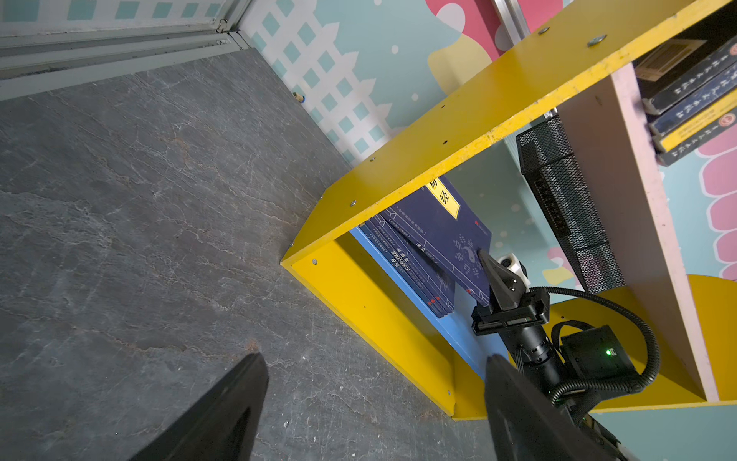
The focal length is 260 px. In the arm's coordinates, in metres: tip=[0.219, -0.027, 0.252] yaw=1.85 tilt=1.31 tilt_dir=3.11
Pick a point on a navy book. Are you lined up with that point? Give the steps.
Navy book: at (433, 218)
Spot straight below the gripper: (145, 422)
Error right in the image ~ 0.176 m
Error up in the image ~ 0.208 m
Image right, in the arm's axes = (cos(yaw), sin(yaw)) = (cos(1.85), sin(1.85)) = (-0.276, 0.961)
Image up, in the arm's axes = (-sin(yaw), cos(yaw)) = (-0.961, -0.276)
Move = error right * image right + error up * image up = 0.176 * (-0.276, 0.961) + 0.208 * (-0.961, -0.276) = (-0.248, 0.112) m
Target = tip + move = (0.219, -0.027) + (-0.248, 0.112) = (-0.029, 0.085) m
Distance to move = sqrt((-0.248)**2 + 0.112**2) = 0.272 m
Lined up (within 0.02 m)? 0.272 >= 0.02, so no
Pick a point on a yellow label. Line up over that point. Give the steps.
Yellow label: at (449, 200)
Spot straight below the gripper: (145, 422)
Error right in the image ~ 0.211 m
Error up in the image ~ 0.256 m
Image right, in the arm's axes = (cos(yaw), sin(yaw)) = (cos(1.85), sin(1.85)) = (-0.276, 0.961)
Image up, in the arm's axes = (-sin(yaw), cos(yaw)) = (-0.961, -0.276)
Move = error right * image right + error up * image up = 0.211 * (-0.276, 0.961) + 0.256 * (-0.961, -0.276) = (-0.304, 0.132) m
Target = tip + move = (0.219, -0.027) + (-0.304, 0.132) = (-0.085, 0.105) m
Distance to move = sqrt((-0.304)**2 + 0.132**2) = 0.331 m
Lined up to begin with (within 0.02 m)? 0.331 >= 0.02, so no
